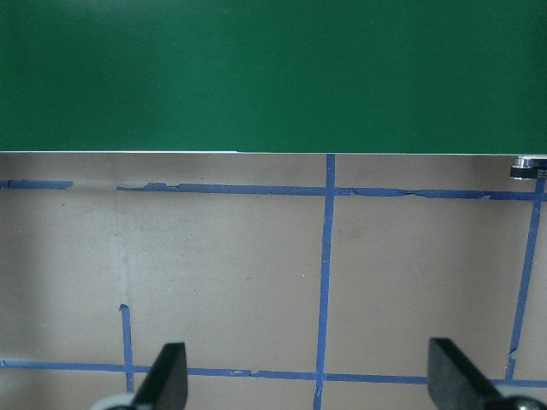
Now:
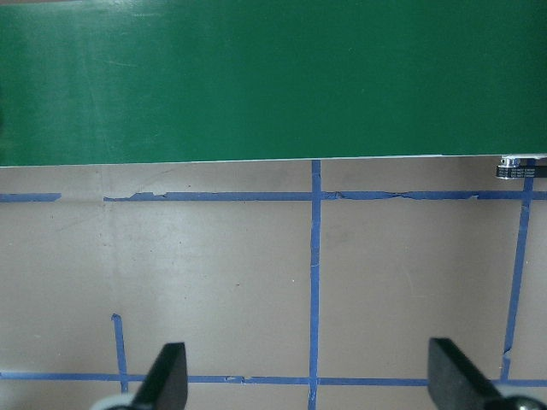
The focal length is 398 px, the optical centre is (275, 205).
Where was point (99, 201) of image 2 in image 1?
[112, 190]
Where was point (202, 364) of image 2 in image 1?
[210, 357]
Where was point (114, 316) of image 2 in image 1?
[122, 306]
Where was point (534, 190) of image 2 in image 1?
[545, 191]
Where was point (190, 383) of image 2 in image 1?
[195, 379]
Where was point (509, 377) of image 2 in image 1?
[514, 378]
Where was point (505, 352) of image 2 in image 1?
[511, 352]
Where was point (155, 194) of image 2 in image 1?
[168, 185]
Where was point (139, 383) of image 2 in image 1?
[143, 378]
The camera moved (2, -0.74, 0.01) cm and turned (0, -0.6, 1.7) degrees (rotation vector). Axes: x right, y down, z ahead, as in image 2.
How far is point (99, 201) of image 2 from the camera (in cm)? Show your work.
Same point in image 1: (112, 190)
Lens distortion: small
Without the rotation = (112, 190) rotated by (0, 0.6, -1.7) degrees = (116, 195)
Disparity in x = 116 - 99 = 17 px
Pixels from centre = 116 - 275 = -159 px
Depth = (focal length * move right - pixels from centre * move ahead) / disparity = (398 * 2 - (-159) * 0.01) / 17 = (796 - (-1.59)) / 17 = 797.59 / 17 = 46.9 cm
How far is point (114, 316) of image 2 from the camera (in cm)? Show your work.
Same point in image 1: (122, 306)
Lens distortion: small
Without the rotation = (122, 306) rotated by (0, 0.6, -1.7) degrees = (130, 310)
Disparity in x = 130 - 114 = 16 px
Pixels from centre = 130 - 275 = -145 px
Depth = (focal length * move right - pixels from centre * move ahead) / disparity = (398 * 2 - (-145) * 0.01) / 16 = (796 - (-1.45)) / 16 = 797.45 / 16 = 49.8 cm
